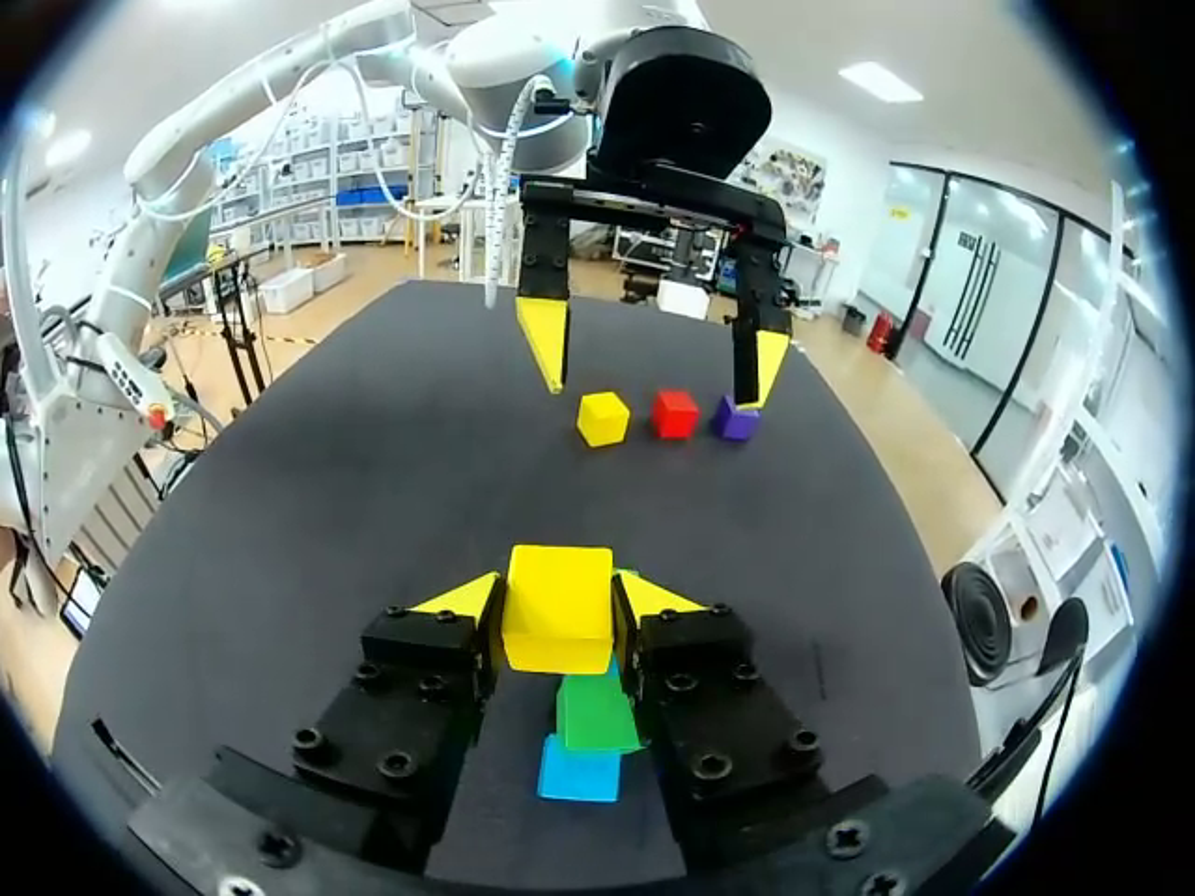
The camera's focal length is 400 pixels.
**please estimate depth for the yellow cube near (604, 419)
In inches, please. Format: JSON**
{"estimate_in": 12.1}

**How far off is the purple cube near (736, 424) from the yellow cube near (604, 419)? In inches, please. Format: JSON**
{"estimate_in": 5.2}

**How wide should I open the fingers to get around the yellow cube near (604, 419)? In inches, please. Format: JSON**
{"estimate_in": 1.6}

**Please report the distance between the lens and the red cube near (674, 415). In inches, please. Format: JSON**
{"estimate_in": 12.9}

